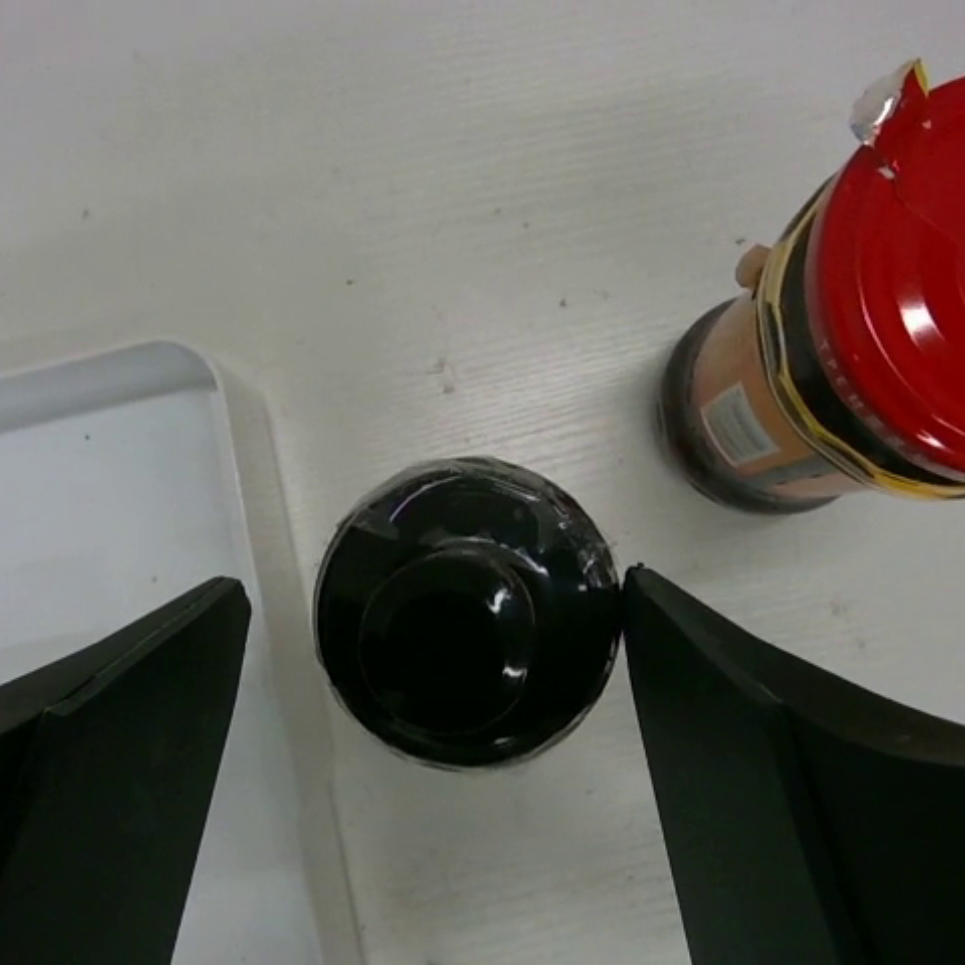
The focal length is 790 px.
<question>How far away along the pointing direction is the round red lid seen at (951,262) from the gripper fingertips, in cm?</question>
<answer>2.1 cm.</answer>
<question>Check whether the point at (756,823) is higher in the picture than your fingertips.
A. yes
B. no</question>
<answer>B</answer>
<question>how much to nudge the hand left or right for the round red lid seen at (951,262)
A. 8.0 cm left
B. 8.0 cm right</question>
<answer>B</answer>
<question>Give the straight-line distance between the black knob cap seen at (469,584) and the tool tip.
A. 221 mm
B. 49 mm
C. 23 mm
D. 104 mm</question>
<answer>C</answer>
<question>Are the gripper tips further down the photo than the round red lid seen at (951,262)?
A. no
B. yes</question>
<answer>B</answer>
